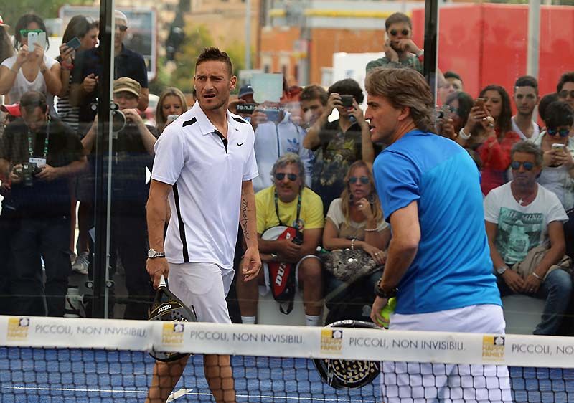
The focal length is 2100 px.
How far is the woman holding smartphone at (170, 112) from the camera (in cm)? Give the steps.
Edges: (155, 125), (186, 99)
True size parallel to the image plane ≈ 32.0 cm
Size in pixels = sqrt((186 - 155)^2 + (125 - 99)^2) = 40 px
Distance from the camera = focal length * true size / size in pixels = 2100 * 32.0 / 40 = 1680.0 cm
